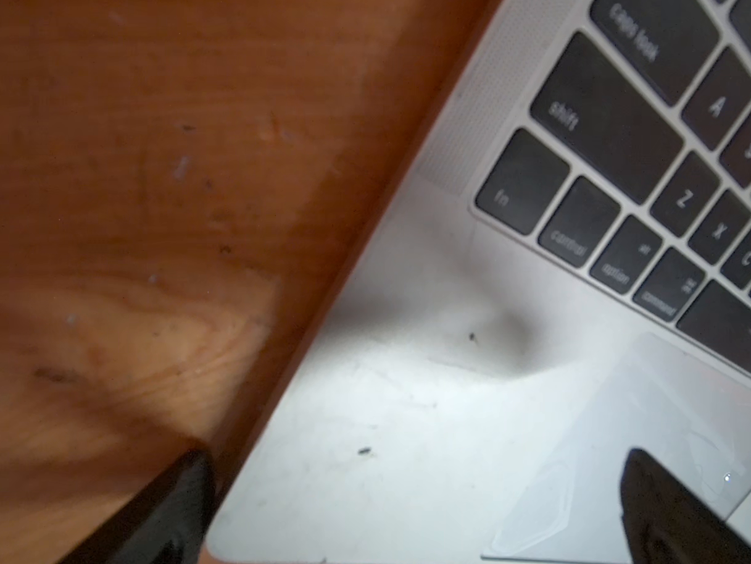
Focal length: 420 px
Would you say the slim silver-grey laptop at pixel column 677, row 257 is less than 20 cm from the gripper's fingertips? Yes.
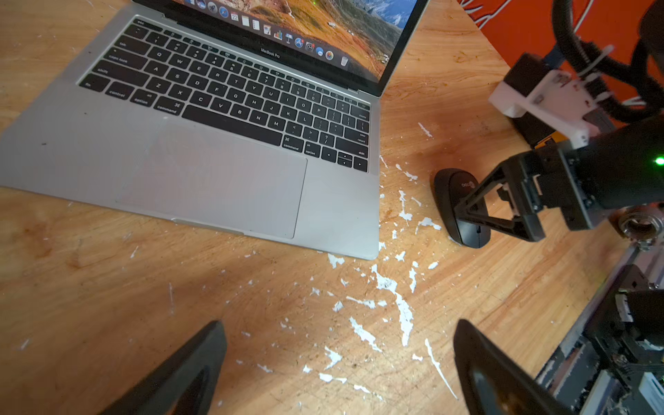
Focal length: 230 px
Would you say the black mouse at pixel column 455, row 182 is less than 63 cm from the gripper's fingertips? Yes.
